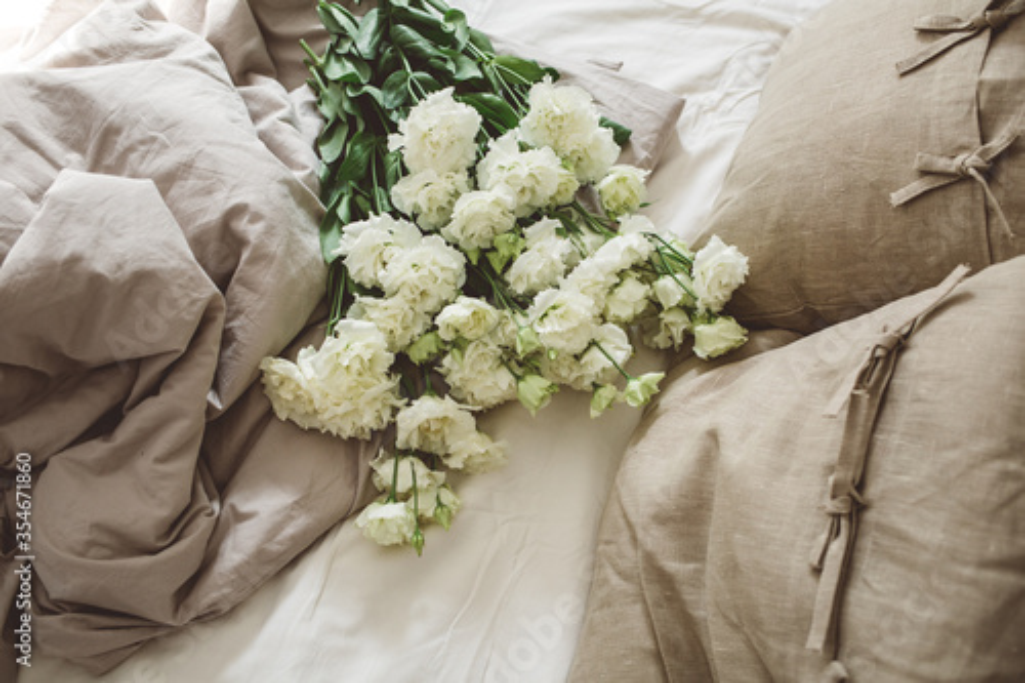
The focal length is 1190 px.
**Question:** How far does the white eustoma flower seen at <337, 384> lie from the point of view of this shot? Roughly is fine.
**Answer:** roughly 78 cm

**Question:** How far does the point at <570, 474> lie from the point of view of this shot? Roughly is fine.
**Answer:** roughly 84 cm

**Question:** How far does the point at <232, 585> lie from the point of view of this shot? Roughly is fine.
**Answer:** roughly 79 cm

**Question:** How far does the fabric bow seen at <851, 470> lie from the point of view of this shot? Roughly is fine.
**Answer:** roughly 68 cm

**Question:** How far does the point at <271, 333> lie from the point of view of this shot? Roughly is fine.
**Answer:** roughly 82 cm

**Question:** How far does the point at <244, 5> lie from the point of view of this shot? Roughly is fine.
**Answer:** roughly 100 cm

